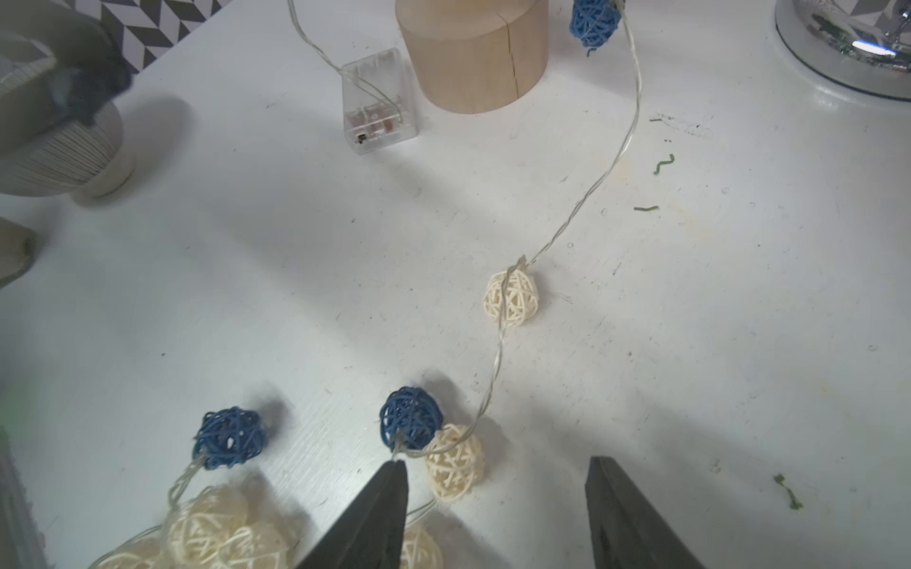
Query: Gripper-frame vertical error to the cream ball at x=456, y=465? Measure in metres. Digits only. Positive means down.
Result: 0.051
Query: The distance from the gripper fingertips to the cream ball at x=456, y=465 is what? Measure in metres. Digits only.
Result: 0.065
